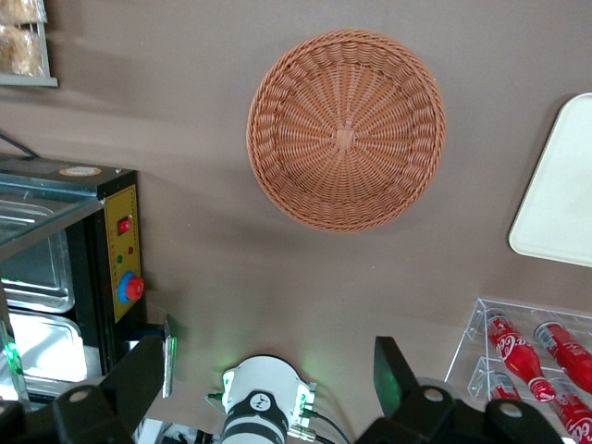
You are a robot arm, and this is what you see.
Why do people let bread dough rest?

Resting gives the yeast time to make gas so that the dough rises.

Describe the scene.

A round woven basket lies on a plain greyish-brown surface, with a white board or tray to its right. A black machine with a yellow control panel and metal trays is on the left, and red bottles sit in a clear rack at the lower right. Part of a white robot arm and black gripper fingers show along the bottom.

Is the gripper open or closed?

Open

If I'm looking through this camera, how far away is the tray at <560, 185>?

roughly 57.9 centimeters

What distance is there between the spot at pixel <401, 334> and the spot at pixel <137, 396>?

roughly 66.1 centimeters

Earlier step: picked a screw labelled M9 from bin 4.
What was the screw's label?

M9

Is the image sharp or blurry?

Mostly sharp

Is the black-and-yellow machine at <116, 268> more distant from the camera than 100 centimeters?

no

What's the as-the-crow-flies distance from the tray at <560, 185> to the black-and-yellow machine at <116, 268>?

roughly 74.6 centimeters

